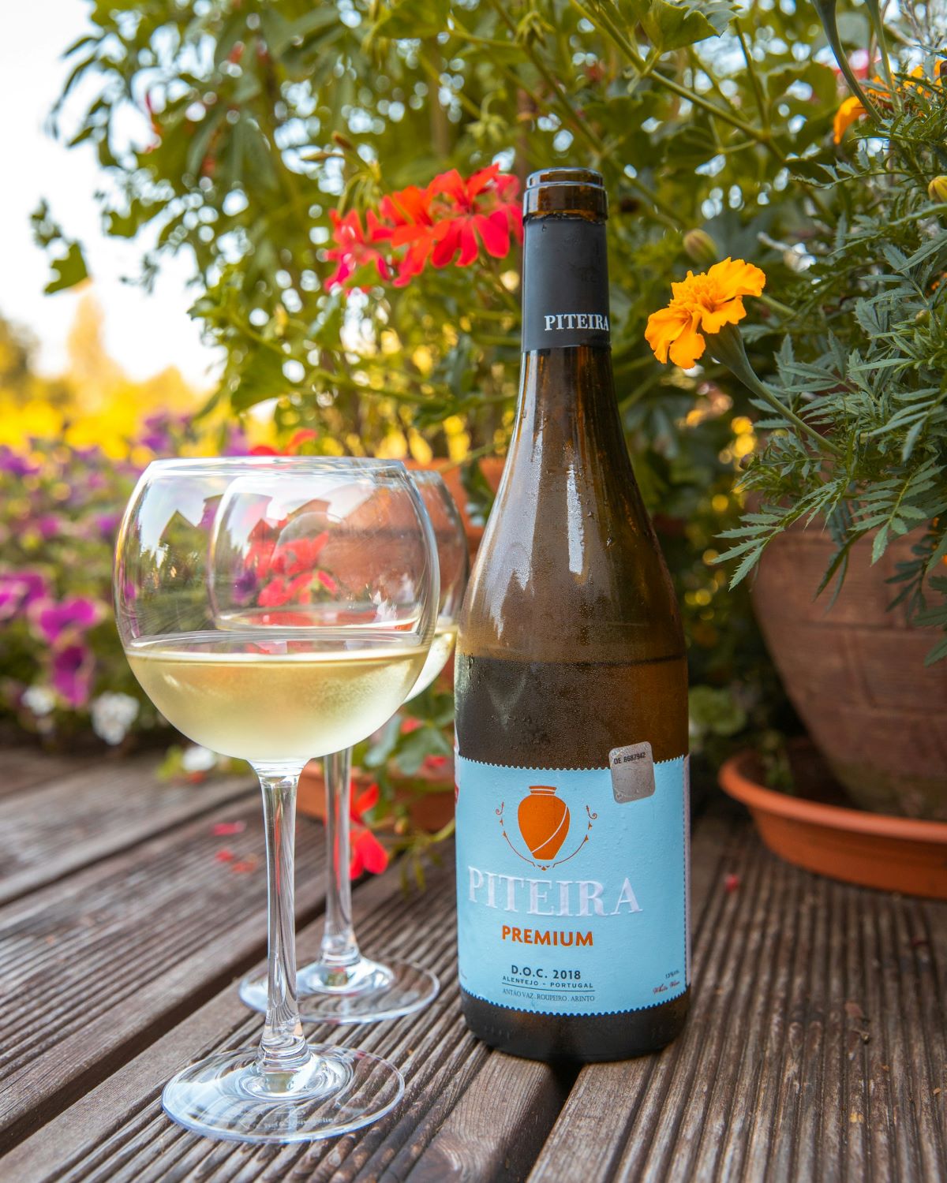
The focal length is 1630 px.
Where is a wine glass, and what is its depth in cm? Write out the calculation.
Location: (276, 693)
Edge pixels: (276, 461), (281, 1138)
Size in the image = sqrt((281 - 276)^2 + (1138 - 461)^2) = 677 px
Real size: about 20.8 cm
Distance = focal length * real size / size in the image = 1630 * 20.8 / 677 = 50.1 cm
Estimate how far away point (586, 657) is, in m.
0.54
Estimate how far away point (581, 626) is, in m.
0.54
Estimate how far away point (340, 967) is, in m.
0.61
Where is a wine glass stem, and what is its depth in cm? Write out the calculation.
Location: (281, 924)
Edge pixels: (278, 770), (283, 1071)
Size in the image = sqrt((283 - 278)^2 + (1071 - 770)^2) = 301 px
Real size: about 9.4 cm
Distance = focal length * real size / size in the image = 1630 * 9.4 / 301 = 50.9 cm
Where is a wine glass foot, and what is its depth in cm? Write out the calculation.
Location: (282, 1095)
Edge pixels: (161, 1102), (402, 1088)
Size in the image = sqrt((402 - 161)^2 + (1102 - 1088)^2) = 241 px
Real size: about 7.4 cm
Distance = focal length * real size / size in the image = 1630 * 7.4 / 241 = 50.0 cm
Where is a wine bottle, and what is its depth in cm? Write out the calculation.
Location: (570, 693)
Edge pixels: (563, 168), (577, 1055)
Size in the image = sqrt((577 - 563)^2 + (1055 - 168)^2) = 887 px
Real size: about 28.7 cm
Distance = focal length * real size / size in the image = 1630 * 28.7 / 887 = 52.7 cm
